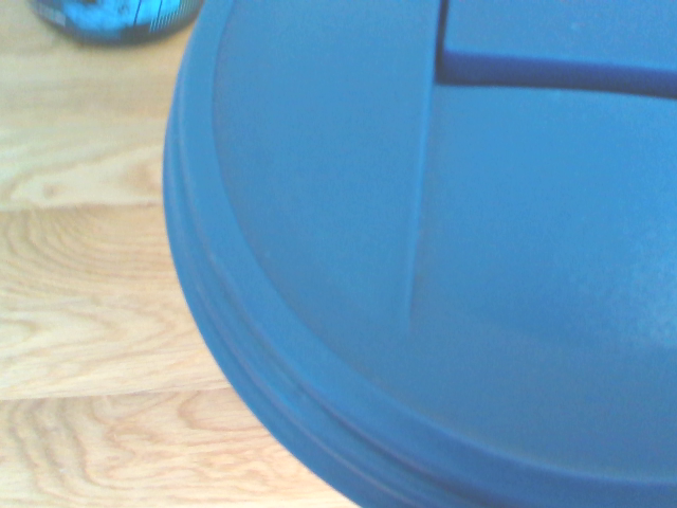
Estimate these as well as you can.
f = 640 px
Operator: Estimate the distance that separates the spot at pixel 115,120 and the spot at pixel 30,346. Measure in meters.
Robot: The distance of the spot at pixel 115,120 from the spot at pixel 30,346 is about 0.131 meters.
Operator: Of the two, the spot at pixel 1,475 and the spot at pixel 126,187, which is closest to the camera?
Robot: Checking the spot at pixel 1,475 against the spot at pixel 126,187, the one with less depth is the spot at pixel 1,475.
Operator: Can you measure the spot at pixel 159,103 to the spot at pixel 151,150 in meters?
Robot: The segment joining the spot at pixel 159,103 and the spot at pixel 151,150 has a length of 0.031 meters.
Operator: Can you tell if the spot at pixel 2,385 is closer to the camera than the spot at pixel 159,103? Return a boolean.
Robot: True
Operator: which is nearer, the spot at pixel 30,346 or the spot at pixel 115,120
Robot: Between the spot at pixel 115,120 and the spot at pixel 30,346, the nearer to the camera turns out to be the spot at pixel 30,346.
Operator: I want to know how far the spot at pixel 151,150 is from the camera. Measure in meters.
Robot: The spot at pixel 151,150 has a depth from the camera of 0.351 meters.
